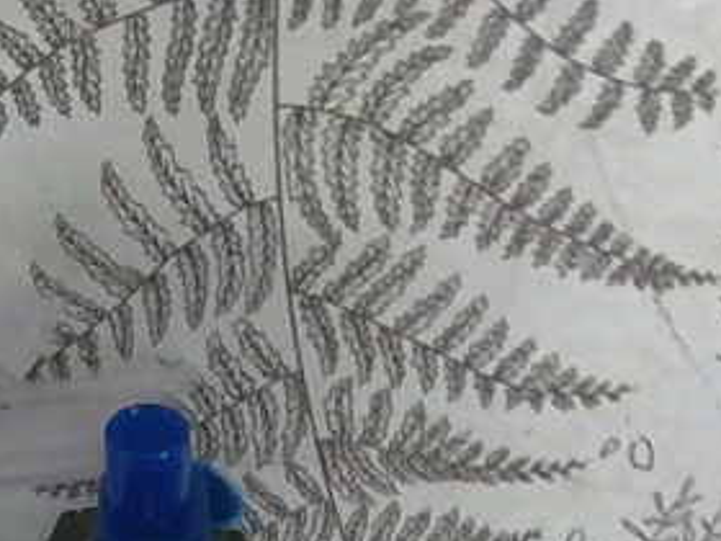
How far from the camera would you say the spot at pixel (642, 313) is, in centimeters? 14.5 centimeters
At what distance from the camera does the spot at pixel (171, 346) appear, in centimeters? 14.7 centimeters
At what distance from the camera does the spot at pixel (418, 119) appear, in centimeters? 13.5 centimeters
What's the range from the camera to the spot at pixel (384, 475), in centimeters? 15.6 centimeters
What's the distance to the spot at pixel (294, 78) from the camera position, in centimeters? 13.3 centimeters
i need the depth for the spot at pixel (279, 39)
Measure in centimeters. 13.1 centimeters
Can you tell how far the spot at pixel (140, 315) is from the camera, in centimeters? 14.5 centimeters
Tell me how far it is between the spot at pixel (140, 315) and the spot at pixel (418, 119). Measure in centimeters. 4.4 centimeters
